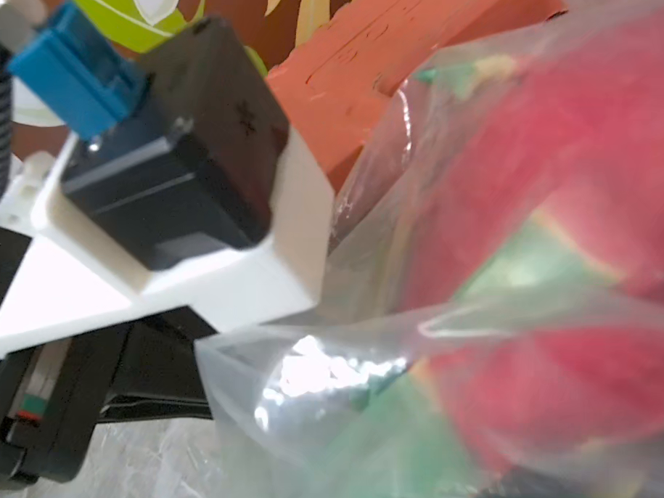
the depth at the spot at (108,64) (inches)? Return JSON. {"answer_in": 3.0}
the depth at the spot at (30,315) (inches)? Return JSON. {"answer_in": 4.1}
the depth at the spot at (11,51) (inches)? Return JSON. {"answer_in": 2.8}
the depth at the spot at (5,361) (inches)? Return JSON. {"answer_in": 4.3}
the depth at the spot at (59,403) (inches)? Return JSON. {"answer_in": 4.5}
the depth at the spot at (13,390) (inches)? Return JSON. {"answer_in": 4.3}
